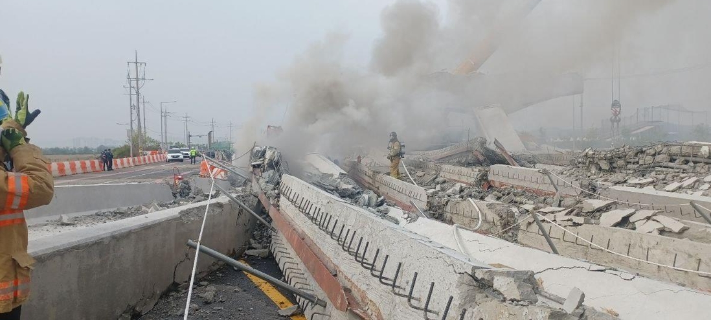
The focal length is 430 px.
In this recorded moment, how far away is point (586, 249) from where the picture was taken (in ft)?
16.1

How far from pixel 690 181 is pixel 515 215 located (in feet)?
15.7

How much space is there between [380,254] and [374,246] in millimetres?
142

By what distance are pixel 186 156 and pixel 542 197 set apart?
37665 millimetres

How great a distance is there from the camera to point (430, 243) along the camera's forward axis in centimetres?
254

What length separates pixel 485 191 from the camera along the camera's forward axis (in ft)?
34.2

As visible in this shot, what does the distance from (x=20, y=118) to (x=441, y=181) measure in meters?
12.1

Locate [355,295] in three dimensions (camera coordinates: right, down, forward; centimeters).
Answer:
(0, 96, 301)

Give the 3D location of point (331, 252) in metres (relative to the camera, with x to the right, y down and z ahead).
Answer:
(-0.21, 0.84, 3.84)

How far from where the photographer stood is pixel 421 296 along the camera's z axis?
2.26 meters

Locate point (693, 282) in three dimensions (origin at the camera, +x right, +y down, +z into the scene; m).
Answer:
(3.07, 1.11, 3.84)

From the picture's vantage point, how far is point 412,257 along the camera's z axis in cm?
247

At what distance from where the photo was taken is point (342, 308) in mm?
2811

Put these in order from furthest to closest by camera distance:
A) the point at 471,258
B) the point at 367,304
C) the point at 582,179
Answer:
the point at 582,179 > the point at 367,304 > the point at 471,258

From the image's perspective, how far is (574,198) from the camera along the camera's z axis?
8.02 m

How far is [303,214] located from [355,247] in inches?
75.0

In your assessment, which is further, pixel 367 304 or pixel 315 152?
pixel 315 152

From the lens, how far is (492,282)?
6.45 ft

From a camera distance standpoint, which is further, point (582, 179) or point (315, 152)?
point (315, 152)

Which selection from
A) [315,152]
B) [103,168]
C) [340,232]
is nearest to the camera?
[340,232]

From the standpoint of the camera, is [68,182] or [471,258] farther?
[68,182]

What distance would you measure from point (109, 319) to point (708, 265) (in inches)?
200

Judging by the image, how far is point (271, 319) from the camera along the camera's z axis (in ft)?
12.9
